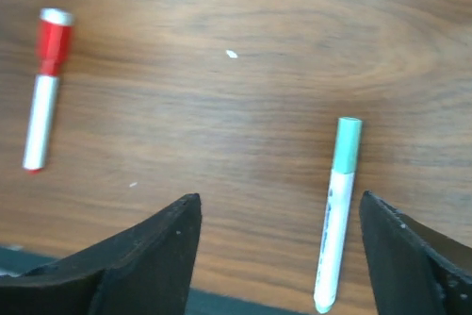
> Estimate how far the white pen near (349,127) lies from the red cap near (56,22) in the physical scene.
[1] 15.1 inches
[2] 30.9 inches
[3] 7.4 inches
[3]
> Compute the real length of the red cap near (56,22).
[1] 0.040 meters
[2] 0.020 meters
[1]
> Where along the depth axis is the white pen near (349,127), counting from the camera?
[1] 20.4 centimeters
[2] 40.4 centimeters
[1]
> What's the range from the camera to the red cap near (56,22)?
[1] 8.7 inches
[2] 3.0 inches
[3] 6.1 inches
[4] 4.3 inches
[1]
